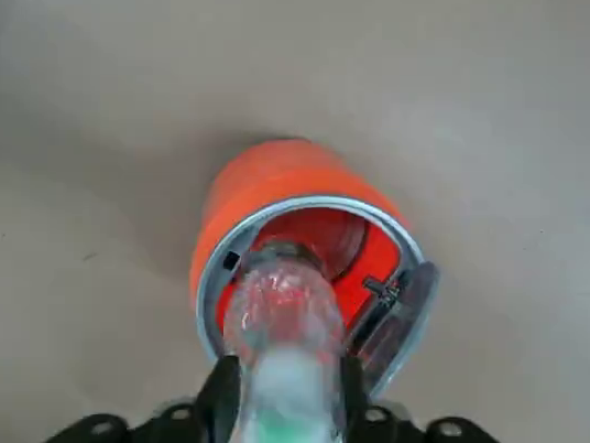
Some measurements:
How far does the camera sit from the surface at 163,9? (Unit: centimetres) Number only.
41.2
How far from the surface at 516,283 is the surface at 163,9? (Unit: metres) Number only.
0.518
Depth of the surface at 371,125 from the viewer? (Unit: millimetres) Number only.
465
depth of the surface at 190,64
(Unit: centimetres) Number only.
42.9
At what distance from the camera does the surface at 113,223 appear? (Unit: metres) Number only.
0.466
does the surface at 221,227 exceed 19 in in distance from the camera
No
